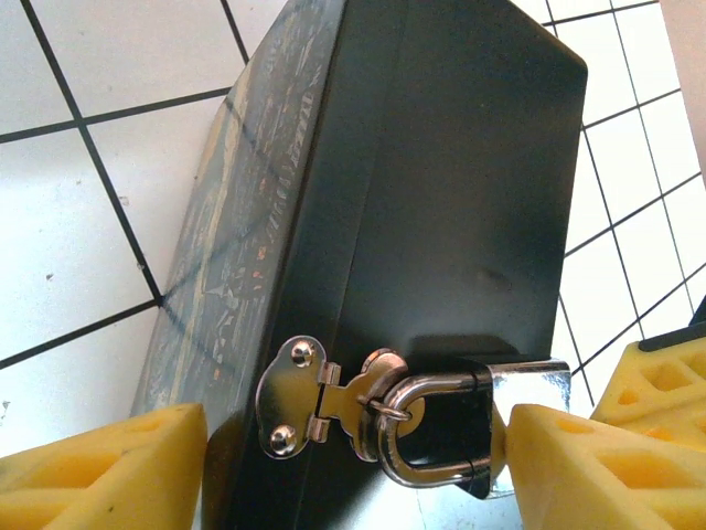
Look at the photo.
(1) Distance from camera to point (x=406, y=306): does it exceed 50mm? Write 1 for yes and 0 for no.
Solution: 1
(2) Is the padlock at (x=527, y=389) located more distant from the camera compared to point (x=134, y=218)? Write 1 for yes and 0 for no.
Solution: 0
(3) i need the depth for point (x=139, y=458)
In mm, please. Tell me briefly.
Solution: Point (x=139, y=458) appears at a camera distance of 68mm.
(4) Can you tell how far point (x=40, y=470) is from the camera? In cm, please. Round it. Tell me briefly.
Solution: The estimated depth of point (x=40, y=470) from the camera is 7cm.
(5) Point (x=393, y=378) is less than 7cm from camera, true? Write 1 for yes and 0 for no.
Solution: 0
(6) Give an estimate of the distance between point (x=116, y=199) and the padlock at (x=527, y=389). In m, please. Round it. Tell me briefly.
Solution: Going straight from point (x=116, y=199) to the padlock at (x=527, y=389) covers 0.22m.
